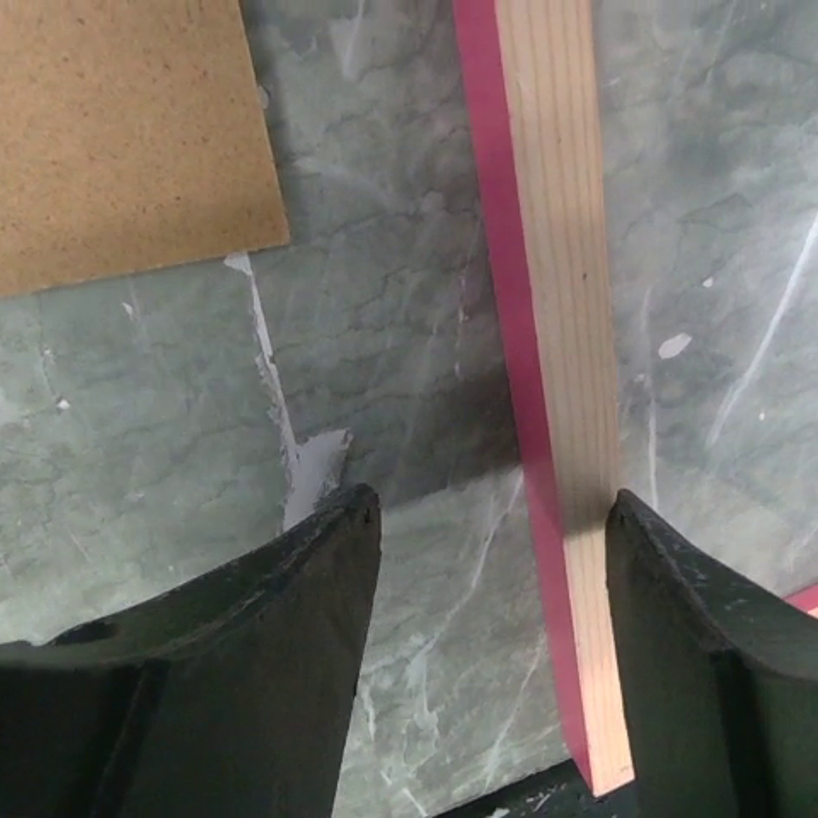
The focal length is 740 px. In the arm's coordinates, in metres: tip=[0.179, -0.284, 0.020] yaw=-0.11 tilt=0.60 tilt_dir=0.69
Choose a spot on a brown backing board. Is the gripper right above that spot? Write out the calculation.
Brown backing board: pixel (36, 145)
Spot straight below the gripper: (468, 472)
Error right in the image ≈ -0.063 m
Error up in the image ≈ 0.070 m
Image right, in the arm's axes = (cos(yaw), sin(yaw)) = (cos(-0.11), sin(-0.11)) = (0.994, -0.110)
Image up, in the arm's axes = (-sin(yaw), cos(yaw)) = (0.110, 0.994)
Move = error right × image right + error up × image up = -0.063 × (0.994, -0.110) + 0.070 × (0.110, 0.994) = (-0.055, 0.077) m
New position = tip + move = (0.179, -0.284) + (-0.055, 0.077) = (0.124, -0.207) m
Length of the move = √((-0.055)² + 0.077²) = 0.095 m
Lined up (within 0.02 m)? 0.095 ≥ 0.02, so no
